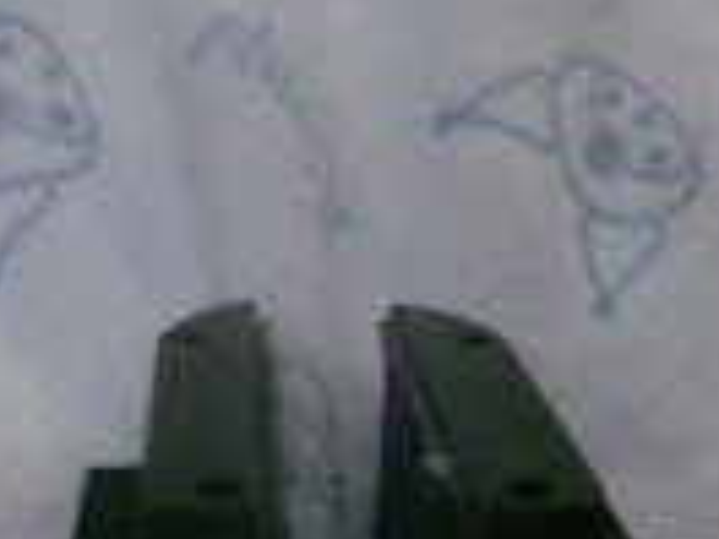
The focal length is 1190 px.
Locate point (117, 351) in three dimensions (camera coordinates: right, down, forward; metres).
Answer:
(-0.024, 0.008, 0.116)

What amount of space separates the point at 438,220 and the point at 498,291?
10 millimetres

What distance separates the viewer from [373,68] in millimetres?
144

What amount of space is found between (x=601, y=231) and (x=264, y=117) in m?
0.040

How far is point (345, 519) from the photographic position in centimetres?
10.7

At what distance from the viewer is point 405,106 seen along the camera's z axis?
0.140 meters

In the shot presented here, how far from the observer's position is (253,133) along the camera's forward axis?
0.437 ft

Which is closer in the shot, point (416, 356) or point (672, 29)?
point (416, 356)

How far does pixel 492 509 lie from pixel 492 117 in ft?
0.238

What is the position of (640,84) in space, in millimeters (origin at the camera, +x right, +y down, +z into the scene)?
(33, -22, 147)

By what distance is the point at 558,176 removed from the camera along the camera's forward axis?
137 millimetres

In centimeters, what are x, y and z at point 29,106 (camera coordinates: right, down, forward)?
(-3.9, -1.9, 13.7)

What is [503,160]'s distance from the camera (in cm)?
13.7

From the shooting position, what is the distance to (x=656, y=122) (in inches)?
5.69

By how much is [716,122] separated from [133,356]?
2.97 inches

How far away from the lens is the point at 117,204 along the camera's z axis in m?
0.129

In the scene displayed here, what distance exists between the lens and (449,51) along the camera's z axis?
146 millimetres

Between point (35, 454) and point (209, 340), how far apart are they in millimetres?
24

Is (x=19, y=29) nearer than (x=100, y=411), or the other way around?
(x=100, y=411)

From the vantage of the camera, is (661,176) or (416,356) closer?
(416,356)

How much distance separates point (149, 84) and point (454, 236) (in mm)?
41
